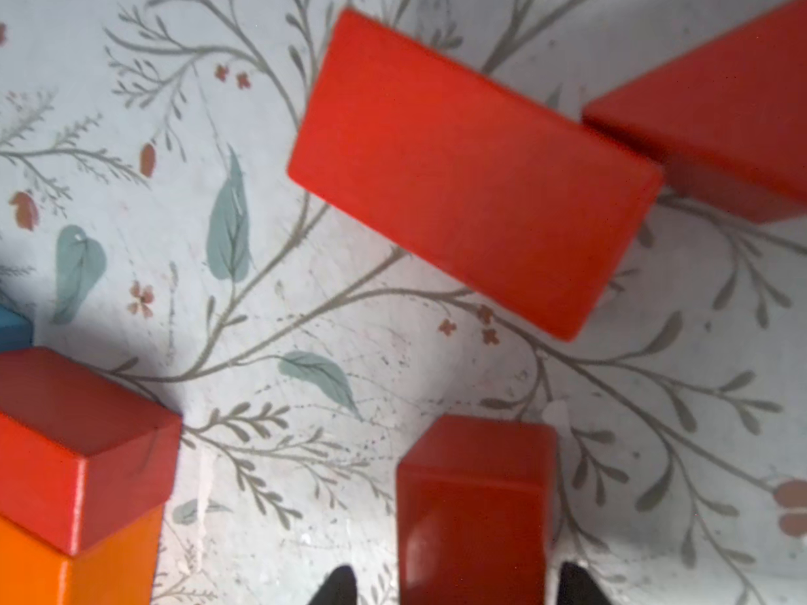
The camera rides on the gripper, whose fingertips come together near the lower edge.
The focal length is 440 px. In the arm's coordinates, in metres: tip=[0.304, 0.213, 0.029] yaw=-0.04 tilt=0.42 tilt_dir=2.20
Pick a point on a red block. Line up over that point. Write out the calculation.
Red block: at (475, 568)
Spot straight below the gripper: (467, 592)
Offset right in the picture ≈ 0.004 m
Offset up in the picture ≈ 0.013 m
Picture right, in the arm's axes = (cos(yaw), sin(yaw)) = (cos(-0.04), sin(-0.04)) = (0.999, -0.040)
Picture up, in the arm's axes = (-sin(yaw), cos(yaw)) = (0.040, 0.999)
Move = offset right × picture right + offset up × picture up = 0.004 × (0.999, -0.040) + 0.013 × (0.040, 0.999) = (0.005, 0.013) m
Target = tip + move = (0.304, 0.213) + (0.005, 0.013) = (0.309, 0.226) m
Distance to move = √(0.005² + 0.013²) = 0.014 m
Lined up before the move (within 0.02 m)? 0.014 < 0.02, so yes
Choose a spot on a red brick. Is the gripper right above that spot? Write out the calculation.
Red brick: at (467, 172)
Spot straight below the gripper: (467, 592)
Offset right in the picture ≈ 0.003 m
Offset up in the picture ≈ 0.079 m
Picture right, in the arm's axes = (cos(yaw), sin(yaw)) = (cos(-0.04), sin(-0.04)) = (0.999, -0.040)
Picture up, in the arm's axes = (-sin(yaw), cos(yaw)) = (0.040, 0.999)
Move = offset right × picture right + offset up × picture up = 0.003 × (0.999, -0.040) + 0.079 × (0.040, 0.999) = (0.006, 0.079) m
Target = tip + move = (0.304, 0.213) + (0.006, 0.079) = (0.310, 0.292) m
Distance to move = √(0.006² + 0.079²) = 0.079 m
Lined up (within 0.02 m)? 0.079 ≥ 0.02, so no
